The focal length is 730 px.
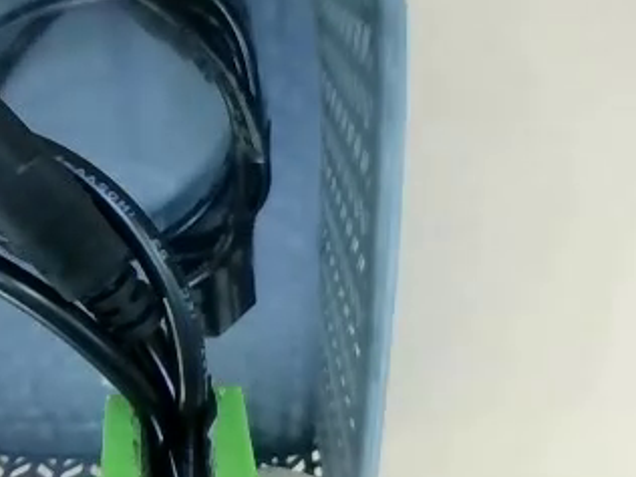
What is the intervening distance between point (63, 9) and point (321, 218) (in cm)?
15.0

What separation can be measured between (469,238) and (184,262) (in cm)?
14.0

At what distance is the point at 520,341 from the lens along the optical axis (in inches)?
15.45

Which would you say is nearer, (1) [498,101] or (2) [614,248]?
(1) [498,101]

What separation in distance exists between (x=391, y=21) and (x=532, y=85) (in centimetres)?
16.6

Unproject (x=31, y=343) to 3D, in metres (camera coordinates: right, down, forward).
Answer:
(-0.152, 0.056, 0.365)

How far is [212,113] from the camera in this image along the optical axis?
12.43 inches

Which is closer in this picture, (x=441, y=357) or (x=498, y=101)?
(x=498, y=101)

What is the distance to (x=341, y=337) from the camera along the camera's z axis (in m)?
0.293

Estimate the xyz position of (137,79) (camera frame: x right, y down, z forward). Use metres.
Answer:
(-0.077, -0.069, 0.304)

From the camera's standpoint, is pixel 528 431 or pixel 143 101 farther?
pixel 528 431

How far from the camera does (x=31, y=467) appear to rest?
0.395 meters

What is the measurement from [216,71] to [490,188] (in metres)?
0.143

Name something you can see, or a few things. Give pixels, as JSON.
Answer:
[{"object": "basket", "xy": [359, 170]}]

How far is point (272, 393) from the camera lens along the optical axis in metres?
0.392

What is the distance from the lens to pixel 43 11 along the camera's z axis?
0.282 m

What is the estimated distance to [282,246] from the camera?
350 millimetres

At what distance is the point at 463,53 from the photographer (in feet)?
1.031
